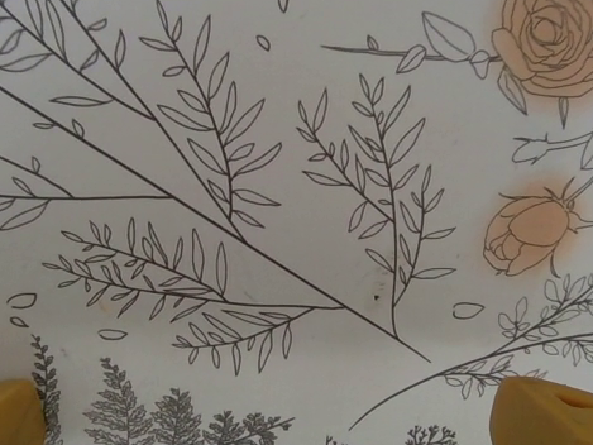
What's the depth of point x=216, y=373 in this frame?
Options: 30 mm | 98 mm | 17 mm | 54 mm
98 mm
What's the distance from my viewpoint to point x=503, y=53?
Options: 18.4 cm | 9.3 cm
9.3 cm
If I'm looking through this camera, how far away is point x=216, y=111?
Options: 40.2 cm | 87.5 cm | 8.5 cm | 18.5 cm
8.5 cm
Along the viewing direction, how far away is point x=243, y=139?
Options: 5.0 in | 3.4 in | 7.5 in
3.4 in
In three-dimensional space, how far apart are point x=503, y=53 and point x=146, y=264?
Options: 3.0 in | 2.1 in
3.0 in
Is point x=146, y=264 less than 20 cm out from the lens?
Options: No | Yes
Yes
